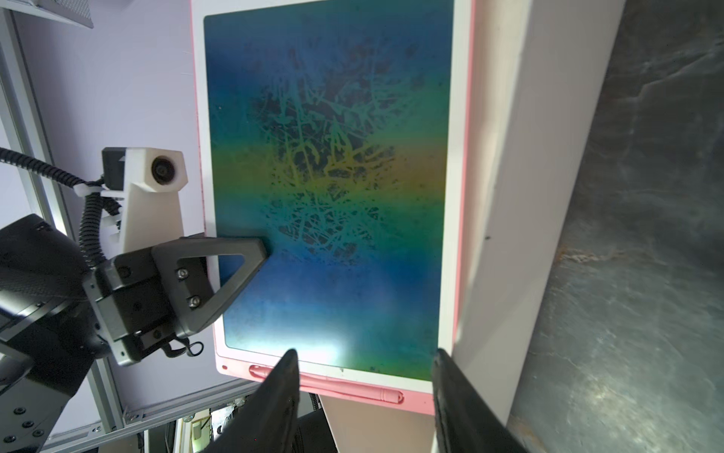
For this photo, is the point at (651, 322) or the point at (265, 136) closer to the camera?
point at (651, 322)
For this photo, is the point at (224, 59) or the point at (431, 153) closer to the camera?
point at (431, 153)
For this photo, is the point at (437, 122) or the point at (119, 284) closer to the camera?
point at (437, 122)
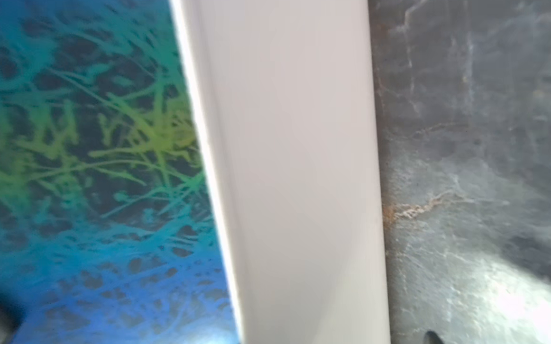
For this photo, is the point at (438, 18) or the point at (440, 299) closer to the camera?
point at (438, 18)
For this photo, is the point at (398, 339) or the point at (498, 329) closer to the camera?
point at (498, 329)
